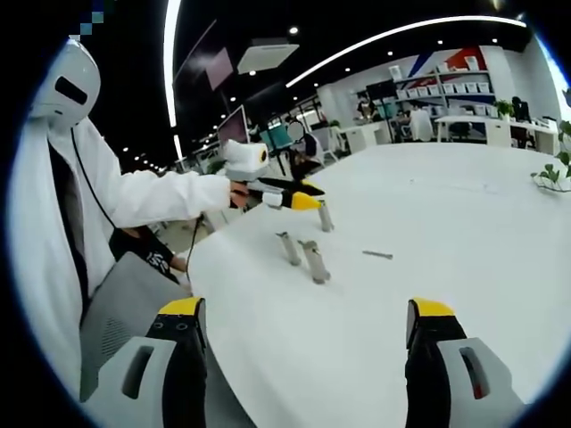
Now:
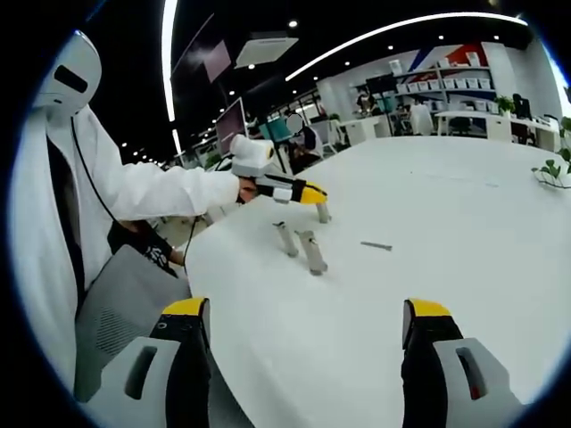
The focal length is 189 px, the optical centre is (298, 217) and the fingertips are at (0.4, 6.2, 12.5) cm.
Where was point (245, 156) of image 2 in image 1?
[237, 160]
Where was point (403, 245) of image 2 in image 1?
[404, 253]
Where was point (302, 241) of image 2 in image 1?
[305, 250]
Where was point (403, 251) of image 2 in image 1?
[404, 259]
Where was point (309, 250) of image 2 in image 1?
[312, 259]
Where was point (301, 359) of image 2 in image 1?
[302, 366]
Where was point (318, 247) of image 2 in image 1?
[321, 257]
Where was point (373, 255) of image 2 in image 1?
[374, 264]
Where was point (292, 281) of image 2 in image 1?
[294, 289]
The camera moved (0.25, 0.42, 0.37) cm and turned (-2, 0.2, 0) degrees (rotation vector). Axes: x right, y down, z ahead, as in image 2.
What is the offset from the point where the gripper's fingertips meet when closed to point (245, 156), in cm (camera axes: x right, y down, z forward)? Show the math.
Match in image 1: (237, 160)
Lens distortion: small
With the camera's turn undone = (237, 160) rotated by (2, -0.2, 0) degrees = (236, 153)
Parallax in x = 236 - 245 = -9 px, too small to triangulate
Depth: about 31.1 cm
Right of the camera: about -9.2 cm
Down from the camera: about -10.7 cm
Offset = (right, down, depth) - fingertips = (-9.2, -10.7, 31.1) - (0.4, 6.2, 12.5) = (-9.6, -16.9, 18.6) cm
Between the fingers? no
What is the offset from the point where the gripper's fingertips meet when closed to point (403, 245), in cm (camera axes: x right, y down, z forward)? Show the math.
Match in image 1: (404, 253)
Lens distortion: too large to triangulate
Depth: about 24.7 cm
Right of the camera: about 15.6 cm
Down from the camera: about 4.2 cm
Offset = (right, down, depth) - fingertips = (15.6, 4.2, 24.7) - (0.4, 6.2, 12.5) = (15.2, -2.0, 12.2) cm
Between the fingers? no
